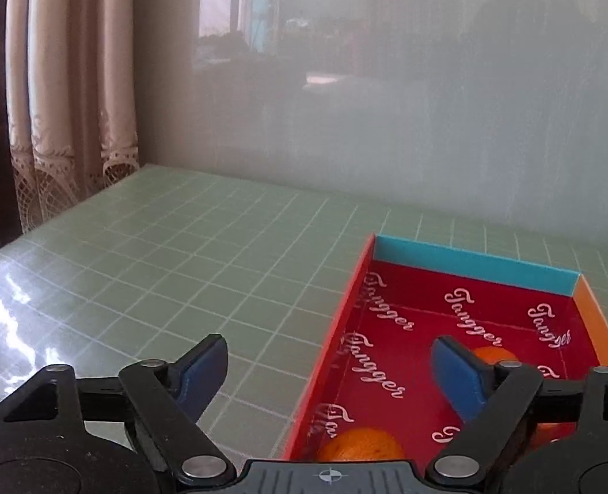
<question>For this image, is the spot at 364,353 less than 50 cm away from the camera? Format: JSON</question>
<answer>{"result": true}</answer>
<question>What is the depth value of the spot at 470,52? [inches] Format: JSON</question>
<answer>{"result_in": 16.9}</answer>
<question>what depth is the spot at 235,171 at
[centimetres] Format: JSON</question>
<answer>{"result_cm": 60.0}</answer>
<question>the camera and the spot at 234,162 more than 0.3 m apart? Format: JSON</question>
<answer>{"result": true}</answer>
